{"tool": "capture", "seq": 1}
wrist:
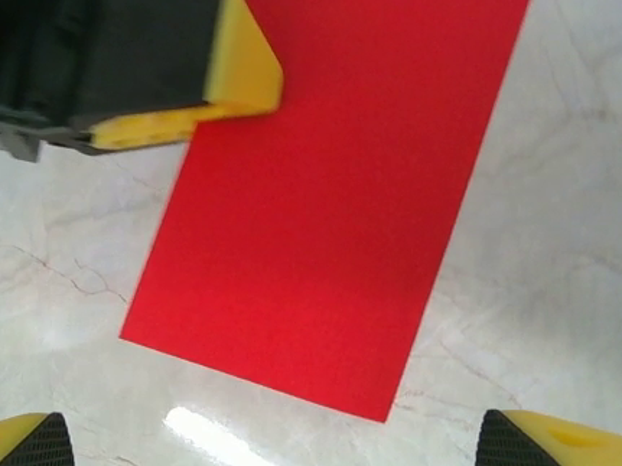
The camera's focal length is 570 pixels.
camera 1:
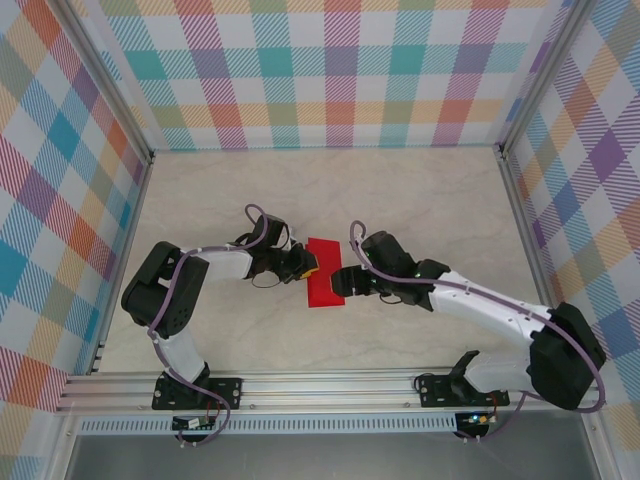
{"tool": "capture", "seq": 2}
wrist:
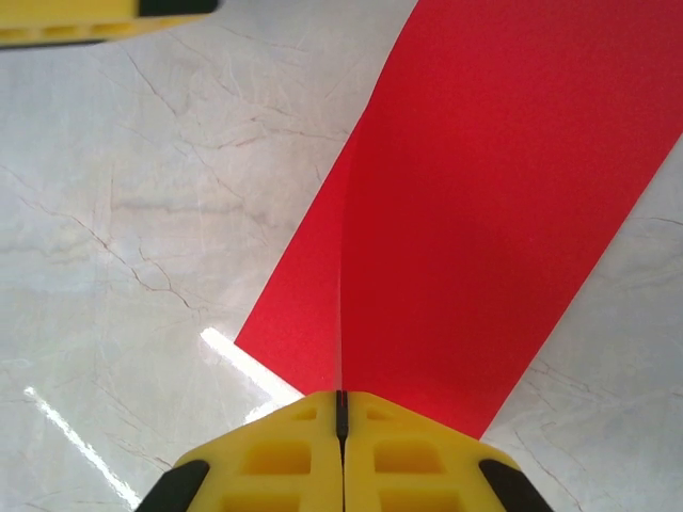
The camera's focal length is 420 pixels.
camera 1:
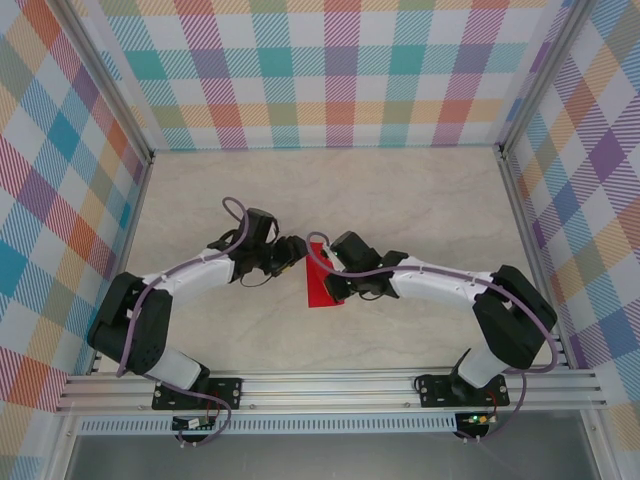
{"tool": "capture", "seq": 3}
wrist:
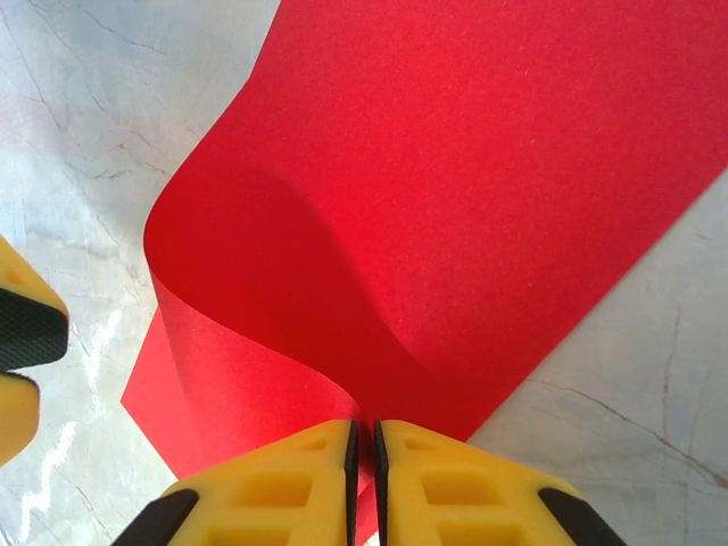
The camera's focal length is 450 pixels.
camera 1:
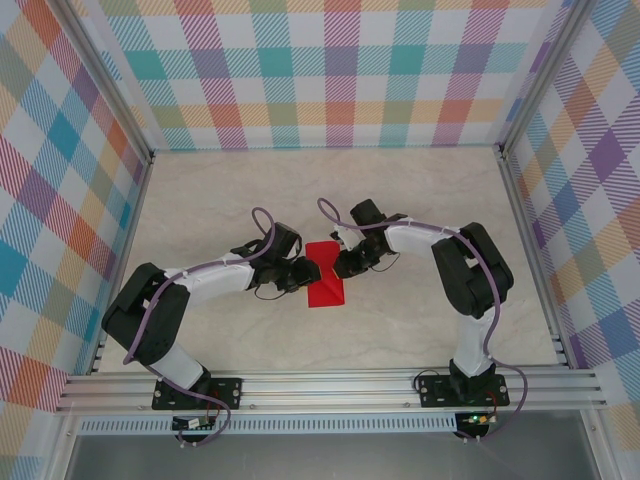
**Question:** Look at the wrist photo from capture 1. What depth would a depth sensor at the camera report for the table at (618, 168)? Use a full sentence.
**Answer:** The table at (618, 168) is at a depth of 18.4 centimetres.

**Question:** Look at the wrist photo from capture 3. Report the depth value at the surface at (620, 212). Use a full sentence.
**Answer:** The estimated depth of the surface at (620, 212) from the camera is 7.5 centimetres.

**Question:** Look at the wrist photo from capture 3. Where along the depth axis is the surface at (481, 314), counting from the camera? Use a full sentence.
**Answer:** The camera sees the surface at (481, 314) at a depth of 8.9 centimetres.

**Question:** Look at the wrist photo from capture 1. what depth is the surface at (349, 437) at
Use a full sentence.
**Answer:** From the lens, the surface at (349, 437) is about 20.2 centimetres away.

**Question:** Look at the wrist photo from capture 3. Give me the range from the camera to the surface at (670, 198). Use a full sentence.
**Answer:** The distance between the camera and the surface at (670, 198) comes out to 7.2 centimetres.

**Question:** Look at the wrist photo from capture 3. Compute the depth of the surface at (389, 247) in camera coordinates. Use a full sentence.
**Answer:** The depth of the surface at (389, 247) is 9.8 centimetres.

